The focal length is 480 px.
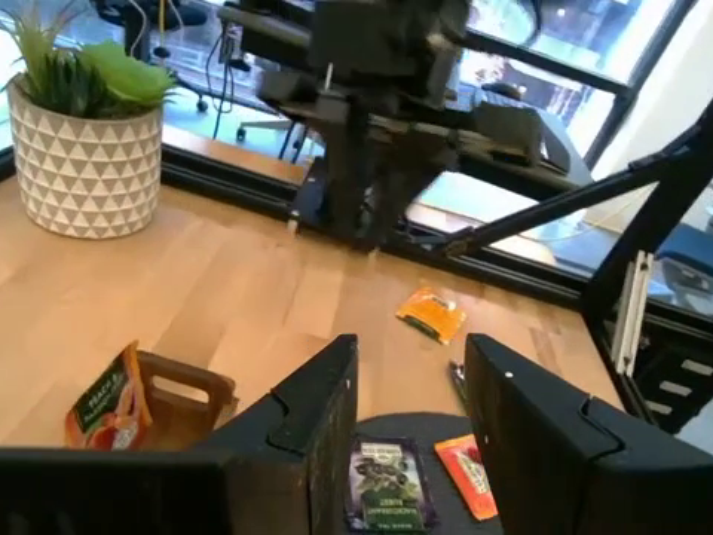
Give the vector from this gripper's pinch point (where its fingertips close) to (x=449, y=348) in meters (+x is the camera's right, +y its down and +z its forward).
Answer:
(0.089, 0.066, 0.404)

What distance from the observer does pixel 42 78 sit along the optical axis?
1.344 ft

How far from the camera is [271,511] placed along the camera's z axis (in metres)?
0.053

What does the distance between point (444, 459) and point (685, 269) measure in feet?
7.075

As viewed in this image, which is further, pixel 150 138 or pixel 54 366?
pixel 150 138

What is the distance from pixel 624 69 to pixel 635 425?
11.378ft

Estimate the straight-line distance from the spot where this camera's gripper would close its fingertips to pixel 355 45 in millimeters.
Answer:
183

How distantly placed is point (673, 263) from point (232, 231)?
7.114 ft

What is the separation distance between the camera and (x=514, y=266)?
0.670 m

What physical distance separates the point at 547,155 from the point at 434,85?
2.470ft

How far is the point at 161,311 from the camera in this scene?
0.434 m

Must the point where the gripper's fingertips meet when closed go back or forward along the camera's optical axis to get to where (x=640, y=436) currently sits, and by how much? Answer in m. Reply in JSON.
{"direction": "back", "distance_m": 0.047}

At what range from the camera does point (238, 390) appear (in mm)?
389

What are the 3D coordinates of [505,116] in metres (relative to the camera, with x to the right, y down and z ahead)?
(0.080, -0.080, 0.257)

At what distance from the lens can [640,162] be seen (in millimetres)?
544

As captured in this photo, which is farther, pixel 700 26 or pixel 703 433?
pixel 700 26

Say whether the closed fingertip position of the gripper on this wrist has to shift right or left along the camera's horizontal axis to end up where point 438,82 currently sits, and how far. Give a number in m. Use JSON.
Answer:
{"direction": "right", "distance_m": 0.036}

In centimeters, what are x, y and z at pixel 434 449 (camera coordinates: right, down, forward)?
(6.4, 15.0, 39.2)

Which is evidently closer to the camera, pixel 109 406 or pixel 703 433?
pixel 109 406

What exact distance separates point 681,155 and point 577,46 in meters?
2.925

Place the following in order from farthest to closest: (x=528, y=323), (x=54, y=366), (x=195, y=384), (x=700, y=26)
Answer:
(x=700, y=26)
(x=528, y=323)
(x=54, y=366)
(x=195, y=384)

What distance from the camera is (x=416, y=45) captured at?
0.240m

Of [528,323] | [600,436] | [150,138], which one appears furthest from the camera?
[528,323]

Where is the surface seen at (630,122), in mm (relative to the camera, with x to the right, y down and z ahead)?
(1643, -867, 2874)

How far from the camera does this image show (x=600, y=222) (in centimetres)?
295.4

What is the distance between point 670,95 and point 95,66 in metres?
3.121

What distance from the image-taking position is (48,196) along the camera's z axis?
44.9 cm
